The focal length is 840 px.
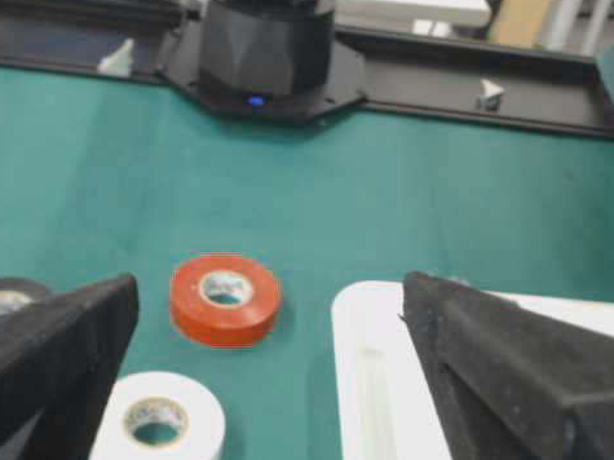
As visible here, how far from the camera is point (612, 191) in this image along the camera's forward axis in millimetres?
762

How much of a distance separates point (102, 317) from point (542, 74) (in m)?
0.88

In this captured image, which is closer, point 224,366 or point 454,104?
point 224,366

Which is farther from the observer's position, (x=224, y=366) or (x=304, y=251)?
(x=304, y=251)

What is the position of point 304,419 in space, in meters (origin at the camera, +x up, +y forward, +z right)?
(-0.112, 0.490, -0.001)

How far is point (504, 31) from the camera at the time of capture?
2.36m

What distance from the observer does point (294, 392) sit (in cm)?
50.6

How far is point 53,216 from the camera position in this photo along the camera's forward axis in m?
0.61

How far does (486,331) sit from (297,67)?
671 mm

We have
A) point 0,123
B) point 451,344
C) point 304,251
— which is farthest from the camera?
point 0,123

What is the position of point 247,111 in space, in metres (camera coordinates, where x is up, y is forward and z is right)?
(0.103, 0.736, -0.052)

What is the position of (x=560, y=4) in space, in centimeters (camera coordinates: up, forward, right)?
(66.3, 250.8, 74.5)

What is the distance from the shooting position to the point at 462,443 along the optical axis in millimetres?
126

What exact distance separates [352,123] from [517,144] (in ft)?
0.53

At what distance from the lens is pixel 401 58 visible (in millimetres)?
922

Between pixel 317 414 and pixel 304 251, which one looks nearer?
pixel 317 414

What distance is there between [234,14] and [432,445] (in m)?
0.42

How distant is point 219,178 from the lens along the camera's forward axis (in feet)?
2.24

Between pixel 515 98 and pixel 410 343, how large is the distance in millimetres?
421

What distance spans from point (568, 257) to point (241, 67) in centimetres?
32.6

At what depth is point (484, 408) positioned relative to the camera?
127 mm

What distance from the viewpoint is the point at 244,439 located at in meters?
0.47

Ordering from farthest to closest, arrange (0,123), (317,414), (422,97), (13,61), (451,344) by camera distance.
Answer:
(422,97) > (13,61) > (0,123) > (317,414) > (451,344)
